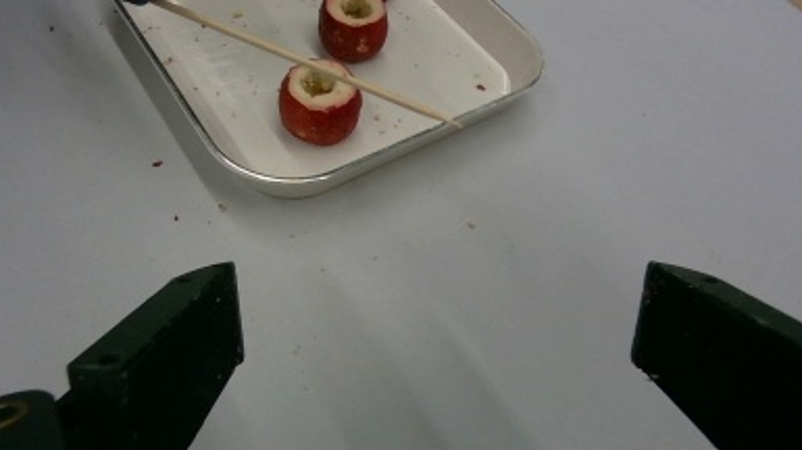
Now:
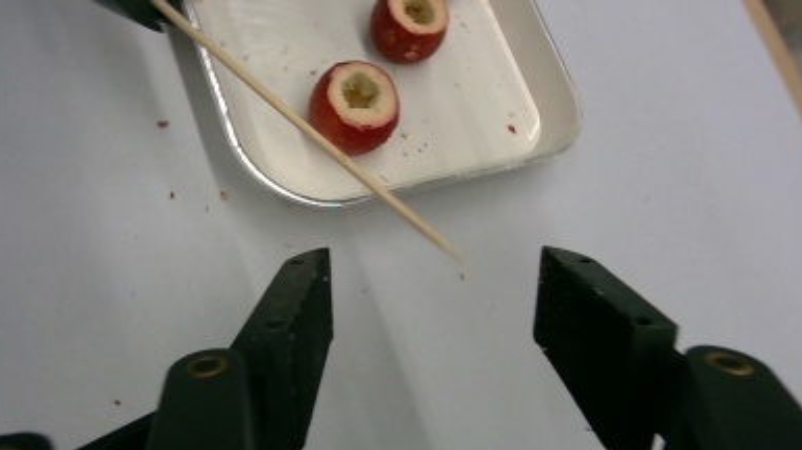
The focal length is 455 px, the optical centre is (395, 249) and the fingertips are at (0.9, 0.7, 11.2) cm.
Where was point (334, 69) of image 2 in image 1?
[291, 72]
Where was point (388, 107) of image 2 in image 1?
[347, 87]
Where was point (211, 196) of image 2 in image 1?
[211, 211]
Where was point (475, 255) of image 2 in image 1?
[479, 203]
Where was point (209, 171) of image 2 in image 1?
[205, 191]
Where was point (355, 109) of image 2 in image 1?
[317, 96]
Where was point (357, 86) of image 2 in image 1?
[316, 82]
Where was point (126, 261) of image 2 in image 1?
[147, 281]
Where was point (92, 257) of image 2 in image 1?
[118, 285]
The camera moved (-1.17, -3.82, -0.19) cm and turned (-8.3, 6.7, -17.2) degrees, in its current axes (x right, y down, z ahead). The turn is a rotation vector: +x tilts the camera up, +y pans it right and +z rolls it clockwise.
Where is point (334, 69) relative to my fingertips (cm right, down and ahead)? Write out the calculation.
Match in image 1: (291, 72)
Lens distortion: small
With the camera's turn undone = (291, 72) rotated by (8.3, -6.7, 17.2) degrees = (298, -49)
Shift in y = -49 - 69 = -118 px
Pixels from centre = -49 - 249 = -298 px
Depth = (focal length * move down - pixels from centre * move ahead) / shift = (455 * (-3.82) - (-298) * (-0.19)) / (-118) = (-1738.1 - 56.62) / (-118) = -1794.72 / (-118) = 15.2 cm
Right of the camera = (x - centre x) * depth / focal length = (334 - 395) * 15.2 / 455 = -2.0 cm
Down from the camera = (y - centre y) * depth / focal length = (69 - 249) * 15.2 / 455 = -6.0 cm
From the fingertips = (right, down, depth) - fingertips = (-2.0, -6.0, 15.2) - (0.9, 0.7, 11.2) = (-2.9, -6.7, 4.0) cm
Between the fingers? no
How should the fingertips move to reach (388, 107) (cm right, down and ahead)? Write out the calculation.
Match in image 1: (347, 87)
Lens distortion: small
With the camera's turn undone = (347, 87) rotated by (8.3, -6.7, 17.2) degrees = (353, -10)
Shift in y = -10 - 107 = -117 px
Pixels from centre = -10 - 249 = -259 px
Depth = (focal length * move down - pixels from centre * move ahead) / shift = (455 * (-3.82) - (-259) * (-0.19)) / (-117) = (-1738.1 - 49.21) / (-117) = -1787.31 / (-117) = 15.3 cm
Right of the camera = (x - centre x) * depth / focal length = (388 - 395) * 15.3 / 455 = -0.2 cm
Down from the camera = (y - centre y) * depth / focal length = (107 - 249) * 15.3 / 455 = -4.8 cm
From the fingertips = (right, down, depth) - fingertips = (-0.2, -4.8, 15.3) - (0.9, 0.7, 11.2) = (-1.1, -5.5, 4.1) cm
Between the fingers? no
